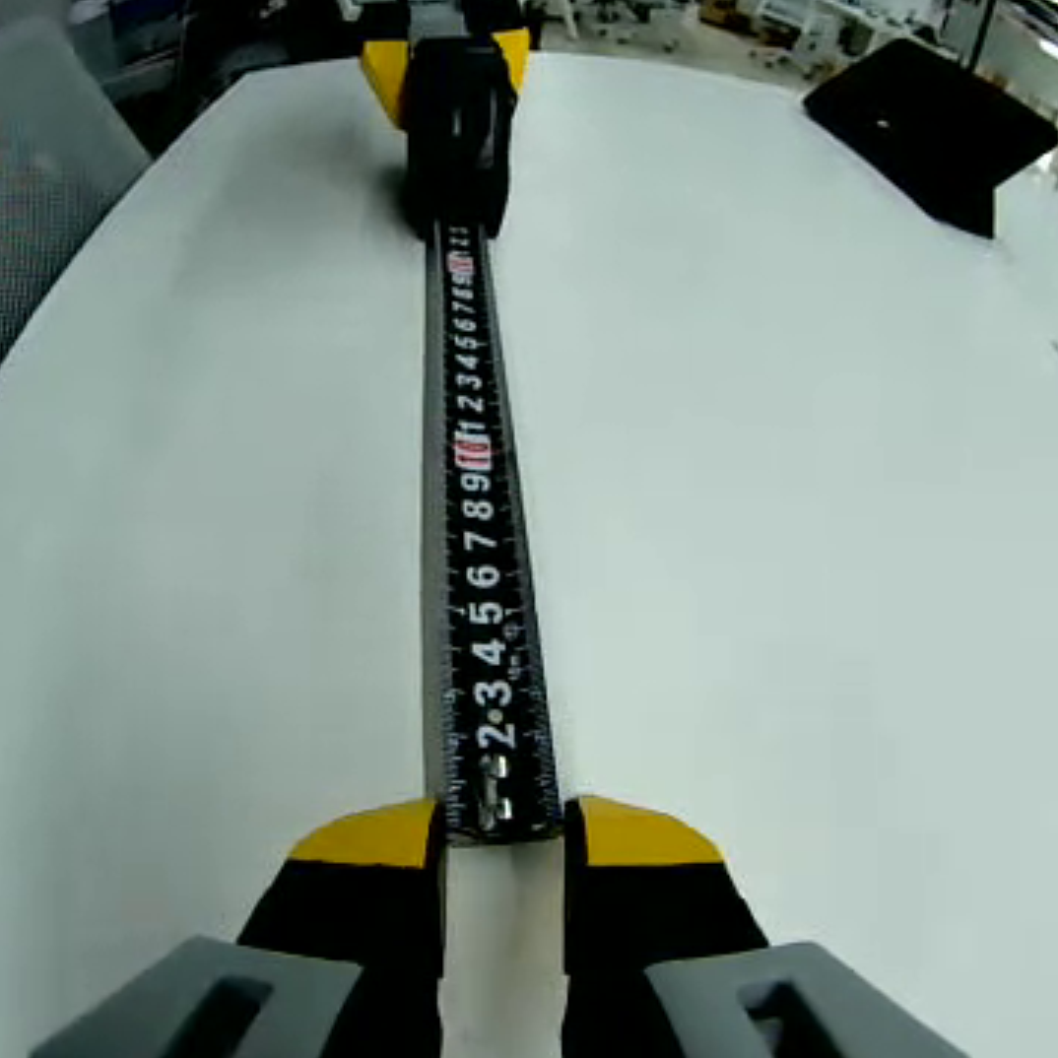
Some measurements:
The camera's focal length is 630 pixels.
narrower than 1.1 centimetres, the tape measure at pixel (x=495, y=722)? (Y/N)
N

